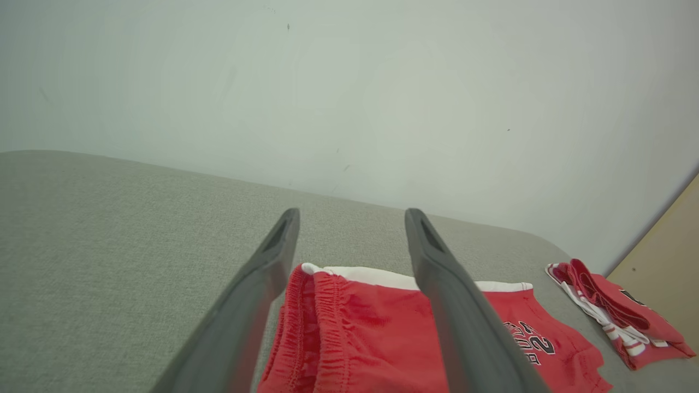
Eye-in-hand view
The z-distance from the camera to the spot at pixel column 415, row 346 is 212 mm.
The estimated depth of the spot at pixel column 625, row 111 from the camera is 689 mm.
As far as I can tell, the spot at pixel column 234, row 304 is 66 mm from the camera.
The camera is separated from the spot at pixel column 497, row 174 by 704 mm.
